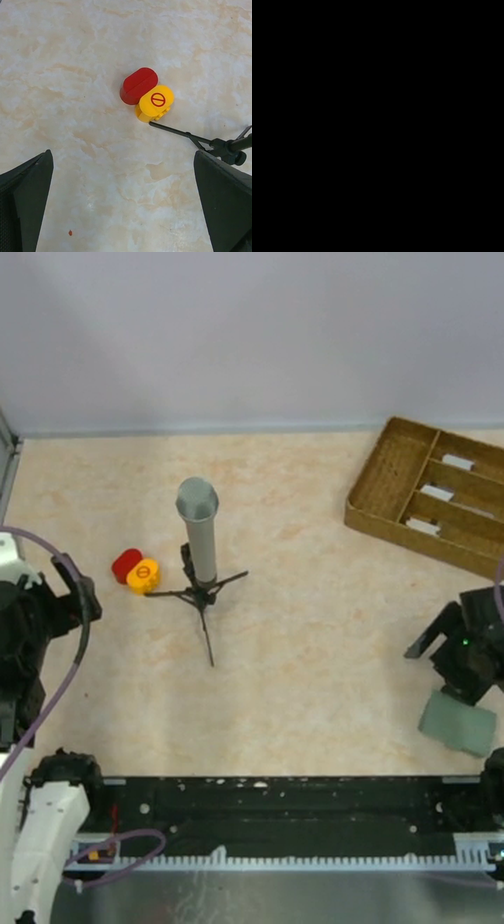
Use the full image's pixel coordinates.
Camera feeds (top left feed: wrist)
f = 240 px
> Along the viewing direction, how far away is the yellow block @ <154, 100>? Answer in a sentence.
In this image, the depth of the yellow block @ <154, 100> is roughly 37.8 cm.
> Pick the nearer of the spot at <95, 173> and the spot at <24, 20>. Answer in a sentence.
Of the spot at <95, 173> and the spot at <24, 20>, nearest the camera position is the spot at <95, 173>.
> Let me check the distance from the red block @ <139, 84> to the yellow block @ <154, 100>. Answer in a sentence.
A straight line from the red block @ <139, 84> to the yellow block @ <154, 100> would be 3.5 cm long.
